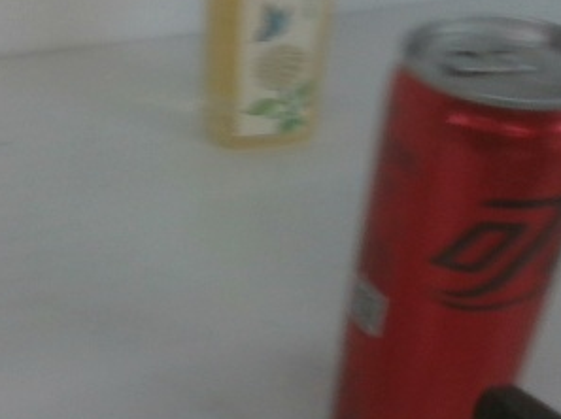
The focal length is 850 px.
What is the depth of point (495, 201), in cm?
21.1
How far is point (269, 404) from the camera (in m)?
0.320
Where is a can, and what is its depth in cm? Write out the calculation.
Pixel: (471, 253)
Edges: (364, 227), (551, 281)
Size in the image = sqrt((551 - 364)^2 + (281 - 227)^2) = 195 px
Real size ≈ 5.2 cm
Depth = focal length * real size / size in the image = 850 * 5.2 / 195 = 22.7 cm
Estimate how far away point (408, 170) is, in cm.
22.2
